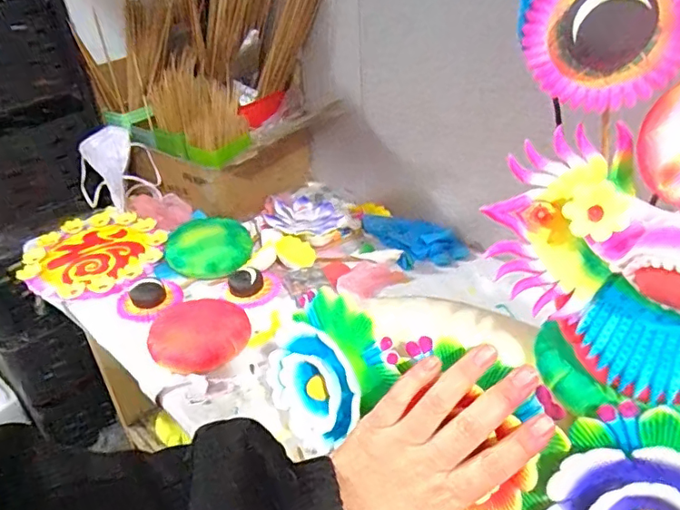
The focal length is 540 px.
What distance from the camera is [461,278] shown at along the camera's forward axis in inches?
28.24

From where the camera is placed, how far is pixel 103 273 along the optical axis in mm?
721

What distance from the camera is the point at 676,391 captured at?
0.304m

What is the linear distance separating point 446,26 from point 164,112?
467 millimetres

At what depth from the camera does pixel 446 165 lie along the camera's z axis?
73.5 cm

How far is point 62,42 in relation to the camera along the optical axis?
0.749m

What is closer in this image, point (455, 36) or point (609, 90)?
point (609, 90)

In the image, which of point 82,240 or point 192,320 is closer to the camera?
point 192,320

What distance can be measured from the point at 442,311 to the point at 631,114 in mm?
203

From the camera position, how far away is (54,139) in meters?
0.794

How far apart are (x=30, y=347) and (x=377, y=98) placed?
714 mm

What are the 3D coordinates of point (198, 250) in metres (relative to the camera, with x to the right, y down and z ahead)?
(-0.188, -0.007, 0.709)

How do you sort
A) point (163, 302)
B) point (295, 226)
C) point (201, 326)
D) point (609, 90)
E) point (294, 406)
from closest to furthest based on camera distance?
point (609, 90) → point (294, 406) → point (201, 326) → point (163, 302) → point (295, 226)

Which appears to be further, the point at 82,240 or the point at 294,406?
the point at 82,240

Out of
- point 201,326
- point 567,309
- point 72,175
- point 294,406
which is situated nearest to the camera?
point 567,309

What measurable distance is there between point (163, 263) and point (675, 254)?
2.021 ft

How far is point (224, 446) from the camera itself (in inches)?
12.36

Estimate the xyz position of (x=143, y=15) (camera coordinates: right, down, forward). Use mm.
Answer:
(-321, -391, 871)

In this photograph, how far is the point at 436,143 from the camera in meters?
0.735

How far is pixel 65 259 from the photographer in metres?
0.744

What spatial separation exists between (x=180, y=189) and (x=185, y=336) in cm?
31.8

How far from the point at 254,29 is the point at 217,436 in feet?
2.156

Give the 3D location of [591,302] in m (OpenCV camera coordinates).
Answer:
(0.146, 0.028, 0.316)
